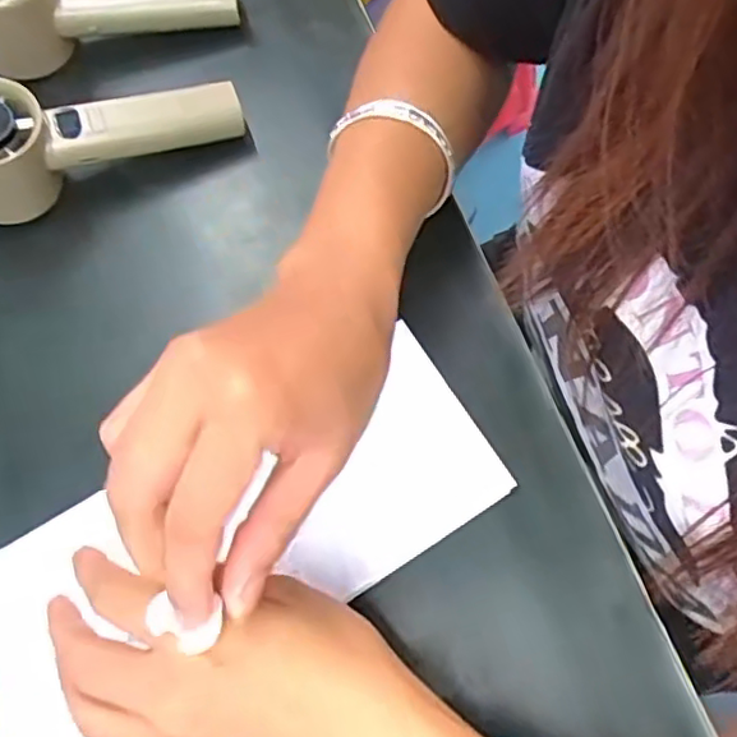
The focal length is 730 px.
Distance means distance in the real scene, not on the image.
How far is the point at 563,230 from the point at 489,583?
0.173 meters

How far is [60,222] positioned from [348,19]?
220mm

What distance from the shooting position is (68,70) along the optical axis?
1.438 ft

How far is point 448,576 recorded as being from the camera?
1.143ft

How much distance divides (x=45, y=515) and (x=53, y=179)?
6.94 inches

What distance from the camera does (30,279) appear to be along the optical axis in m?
0.400

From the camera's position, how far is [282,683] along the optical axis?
9.67 inches

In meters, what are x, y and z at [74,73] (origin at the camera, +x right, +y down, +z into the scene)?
(-0.181, -0.182, 0.440)

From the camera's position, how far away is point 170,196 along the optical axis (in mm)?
419

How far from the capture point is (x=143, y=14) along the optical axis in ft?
1.398

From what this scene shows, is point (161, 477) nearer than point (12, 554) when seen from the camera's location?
Yes

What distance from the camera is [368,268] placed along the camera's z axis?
0.289m

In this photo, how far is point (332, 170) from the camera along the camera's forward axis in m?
0.319

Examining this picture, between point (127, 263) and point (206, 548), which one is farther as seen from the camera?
point (127, 263)

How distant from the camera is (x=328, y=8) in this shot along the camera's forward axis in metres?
0.451

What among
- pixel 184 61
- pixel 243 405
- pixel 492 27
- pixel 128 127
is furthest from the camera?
pixel 184 61

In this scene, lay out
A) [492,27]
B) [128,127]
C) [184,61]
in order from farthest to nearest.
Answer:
1. [184,61]
2. [128,127]
3. [492,27]

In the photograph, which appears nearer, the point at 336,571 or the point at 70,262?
the point at 336,571

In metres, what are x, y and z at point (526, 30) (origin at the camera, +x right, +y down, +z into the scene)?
(0.073, -0.156, 0.327)

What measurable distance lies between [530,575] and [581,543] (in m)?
0.028

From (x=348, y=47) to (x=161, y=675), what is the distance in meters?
0.382

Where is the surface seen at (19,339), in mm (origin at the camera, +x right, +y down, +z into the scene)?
(-185, -16, 389)

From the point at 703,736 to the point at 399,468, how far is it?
0.547 ft
